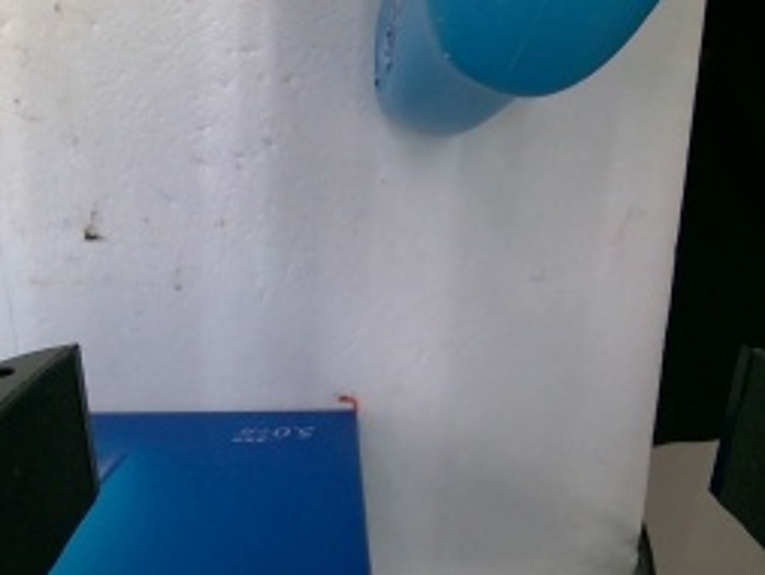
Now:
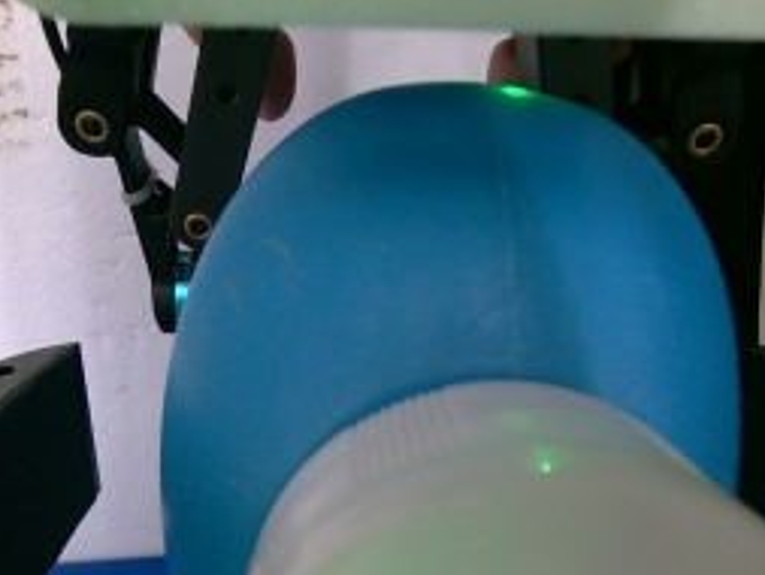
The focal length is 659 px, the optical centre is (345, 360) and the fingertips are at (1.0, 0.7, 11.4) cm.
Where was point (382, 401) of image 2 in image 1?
out of view
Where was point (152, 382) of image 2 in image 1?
[255, 217]
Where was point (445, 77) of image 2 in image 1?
out of view
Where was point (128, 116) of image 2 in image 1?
out of view
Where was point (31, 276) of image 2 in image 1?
[136, 91]
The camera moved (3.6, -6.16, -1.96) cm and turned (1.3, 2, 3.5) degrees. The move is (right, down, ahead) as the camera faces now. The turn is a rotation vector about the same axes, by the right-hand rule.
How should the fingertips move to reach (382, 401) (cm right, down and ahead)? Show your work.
Match in image 1: out of view, so can't triangulate
Estimated depth ≈ 6.9 cm
Right of the camera = (x - centre x) * depth / focal length = (382 - 345) * 6.9 / 659 = 0.4 cm
Down from the camera = (y - centre y) * depth / focal length = (401 - 360) * 6.9 / 659 = 0.4 cm
Offset = (right, down, depth) - fingertips = (0.4, 0.4, 6.9) - (1.0, 0.7, 11.4) = (-0.6, -0.3, -4.5) cm
Is that point where the fingertips would close? maybe
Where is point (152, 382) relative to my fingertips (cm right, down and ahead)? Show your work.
Match in image 1: (255, 217)
Lens distortion: small
Without the rotation = (255, 217) rotated by (-1.3, -2, -3.5) degrees = (224, 238)
Parallax in y = 238 - 382 = -144 px
Pixels from centre = 238 - 360 = -122 px
Depth = (focal length * move down - pixels from centre * move ahead) / parallax = (659 * (-6.16) - (-122) * (-1.96)) / (-144) = (-4059.44 - 239.12) / (-144) = -4298.56 / (-144) = 29.9 cm
Right of the camera = (x - centre x) * depth / focal length = (152 - 345) * 29.9 / 659 = -8.8 cm
Down from the camera = (y - centre y) * depth / focal length = (382 - 360) * 29.9 / 659 = 1.0 cm
Offset = (right, down, depth) - fingertips = (-8.8, 1.0, 29.9) - (1.0, 0.7, 11.4) = (-9.8, 0.3, 18.5) cm
Is that point where the fingertips would close? no
